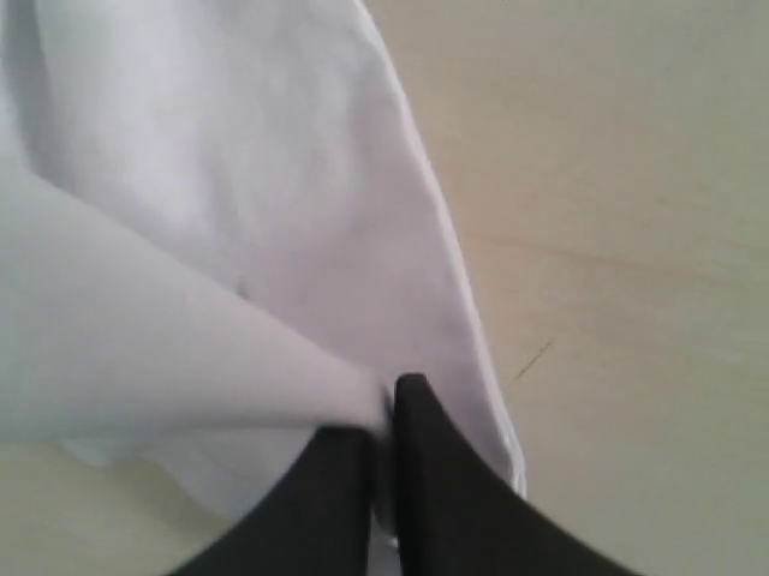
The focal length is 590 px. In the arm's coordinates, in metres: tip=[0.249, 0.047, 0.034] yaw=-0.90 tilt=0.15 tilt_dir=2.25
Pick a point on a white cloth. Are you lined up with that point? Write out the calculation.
White cloth: pixel (236, 141)
Where the gripper would land: (401, 333)
Gap right in the picture ≈ -0.046 m
Gap up in the picture ≈ 0.047 m
Picture right, in the arm's axes = (cos(yaw), sin(yaw)) = (cos(-0.90), sin(-0.90)) = (0.622, -0.783)
Picture up, in the arm's axes = (-sin(yaw), cos(yaw)) = (0.783, 0.622)
Move = gap right × picture right + gap up × picture up = -0.046 × (0.622, -0.783) + 0.047 × (0.783, 0.622) = (0.008, 0.065) m
New position = tip + move = (0.249, 0.047) + (0.008, 0.065) = (0.257, 0.112) m
Length of the move = √(0.008² + 0.065²) = 0.065 m
Lined up (within 0.02 m)? 0.065 ≥ 0.02, so no
